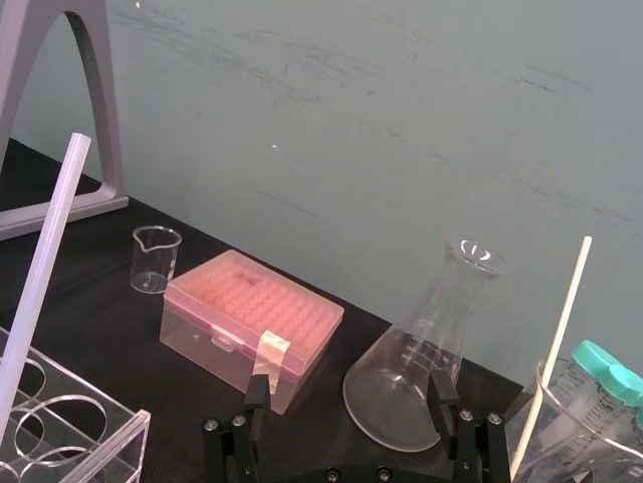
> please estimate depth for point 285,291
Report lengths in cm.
I'd estimate 32.5 cm.
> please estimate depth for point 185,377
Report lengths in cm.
I'd estimate 27.9 cm.
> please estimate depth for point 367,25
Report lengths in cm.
I'd estimate 57.8 cm.
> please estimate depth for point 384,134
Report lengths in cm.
I'd estimate 62.1 cm.
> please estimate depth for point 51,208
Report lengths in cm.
I'd estimate 15.0 cm.
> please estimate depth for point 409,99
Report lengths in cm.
I'd estimate 59.3 cm.
